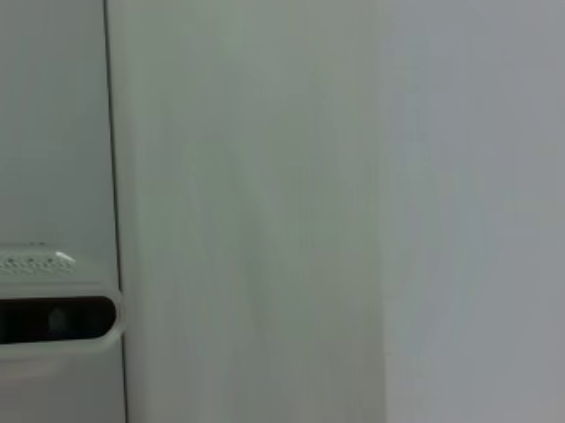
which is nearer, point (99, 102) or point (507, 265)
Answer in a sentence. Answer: When point (99, 102) and point (507, 265) are compared by distance to the camera, the closer is point (507, 265).
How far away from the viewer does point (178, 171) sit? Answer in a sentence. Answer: Point (178, 171) appears at a camera distance of 163 centimeters.
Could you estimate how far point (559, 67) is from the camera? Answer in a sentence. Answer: Point (559, 67) sits 65 centimeters from the camera.
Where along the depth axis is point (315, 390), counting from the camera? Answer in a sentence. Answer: The depth of point (315, 390) is 121 centimeters.
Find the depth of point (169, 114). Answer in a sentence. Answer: Measured from the camera, point (169, 114) is 164 centimeters away.
